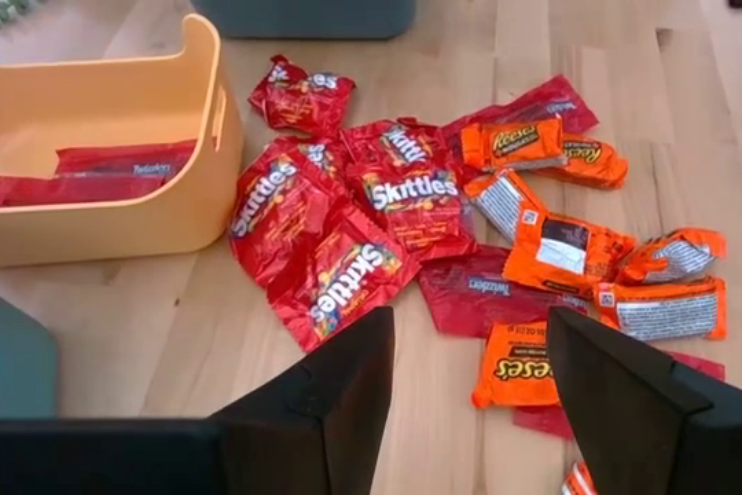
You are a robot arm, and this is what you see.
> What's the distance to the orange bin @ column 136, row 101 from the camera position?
The depth of the orange bin is 319 mm.
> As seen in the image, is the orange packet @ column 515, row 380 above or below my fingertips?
In the image, the orange packet @ column 515, row 380 is below the fingertips.
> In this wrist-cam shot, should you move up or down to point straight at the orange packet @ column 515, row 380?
From the wrist cam's viewpoint, getting the tool on the orange packet @ column 515, row 380 means going down.
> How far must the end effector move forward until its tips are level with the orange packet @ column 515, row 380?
Looking down the gripper's axis, the fingertips are behind the orange packet @ column 515, row 380 by 105 mm.
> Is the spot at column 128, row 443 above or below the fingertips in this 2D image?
In the 2D image, the spot at column 128, row 443 is below the fingertips.
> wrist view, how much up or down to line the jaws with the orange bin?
The end-effector-frame vertical offset from the gripper line to the orange bin comes out to 49 mm up.
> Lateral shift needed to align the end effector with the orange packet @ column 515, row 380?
The left/right displacement of the orange packet @ column 515, row 380 relative to the tool tip is 33 mm right.
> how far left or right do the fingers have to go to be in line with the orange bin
The horizontal offset in the image from the tool tip to the orange bin is 227 mm left.
